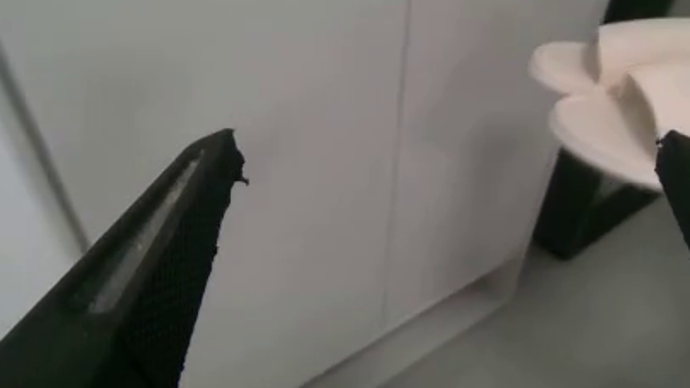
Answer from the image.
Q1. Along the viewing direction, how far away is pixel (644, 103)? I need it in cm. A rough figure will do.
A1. 24 cm

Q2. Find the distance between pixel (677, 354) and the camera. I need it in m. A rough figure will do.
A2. 0.75 m

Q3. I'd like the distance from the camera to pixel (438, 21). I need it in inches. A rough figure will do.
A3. 15 in

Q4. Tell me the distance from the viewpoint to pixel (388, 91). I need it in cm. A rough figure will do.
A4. 38 cm

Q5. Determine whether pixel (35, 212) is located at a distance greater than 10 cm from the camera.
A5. Yes

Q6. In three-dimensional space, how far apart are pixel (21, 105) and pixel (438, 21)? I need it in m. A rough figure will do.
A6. 0.25 m

